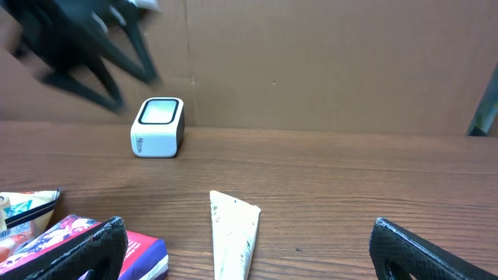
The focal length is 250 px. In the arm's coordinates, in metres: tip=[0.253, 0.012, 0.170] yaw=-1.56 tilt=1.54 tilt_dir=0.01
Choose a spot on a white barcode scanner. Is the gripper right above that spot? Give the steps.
White barcode scanner: at (158, 127)
Spot straight below the gripper: below the picture
Offset right in the picture ~ -0.174 m
Offset up in the picture ~ 0.377 m
Picture right, in the arm's axes = (cos(yaw), sin(yaw)) = (cos(-1.56), sin(-1.56)) = (0.011, -1.000)
Picture up, in the arm's axes = (-sin(yaw), cos(yaw)) = (1.000, 0.011)
Move = offset right * picture right + offset up * picture up = -0.174 * (0.011, -1.000) + 0.377 * (1.000, 0.011) = (0.375, 0.178) m
Target = tip + move = (0.253, 0.012) + (0.375, 0.178) = (0.628, 0.190) m
Distance to move = sqrt(0.375**2 + 0.178**2) = 0.415 m
Lined up (within 0.02 m)? 0.415 >= 0.02, so no
